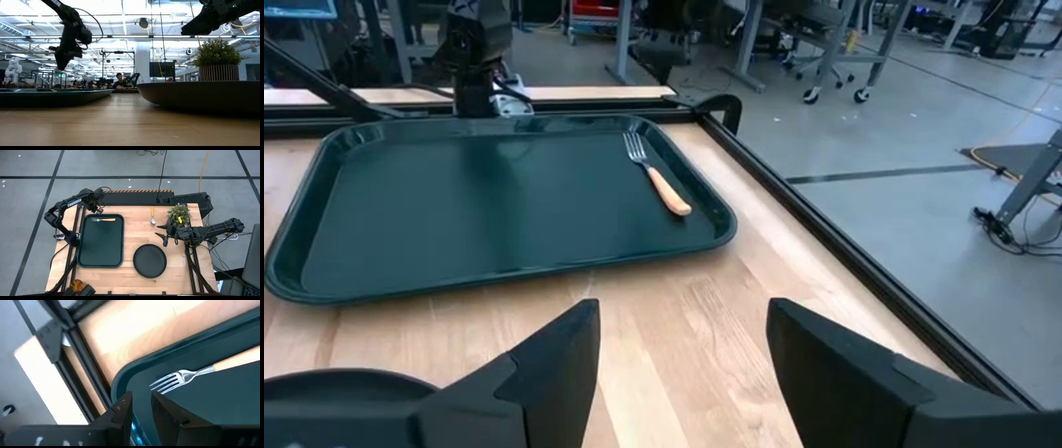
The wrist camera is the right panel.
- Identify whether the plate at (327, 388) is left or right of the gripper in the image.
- left
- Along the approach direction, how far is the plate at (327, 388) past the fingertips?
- 12.6 cm
